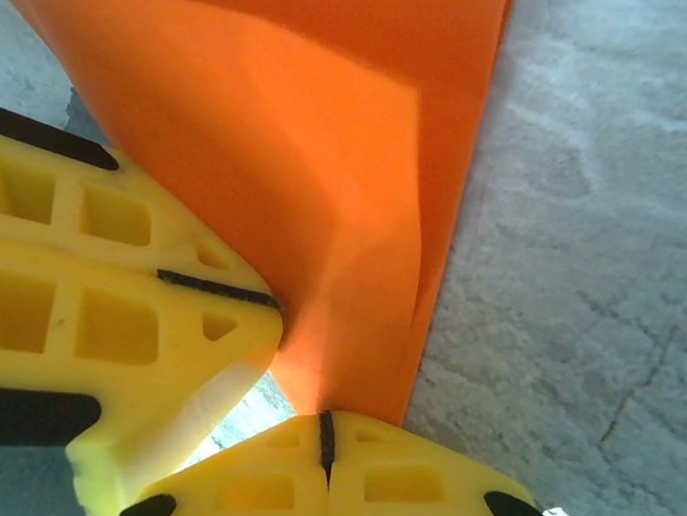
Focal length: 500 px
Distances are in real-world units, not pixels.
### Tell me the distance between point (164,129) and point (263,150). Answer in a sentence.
The segment joining point (164,129) and point (263,150) has a length of 0.8 inches.

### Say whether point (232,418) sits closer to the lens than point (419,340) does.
No

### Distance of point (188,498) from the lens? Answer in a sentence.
Point (188,498) appears at a camera distance of 2.5 inches.

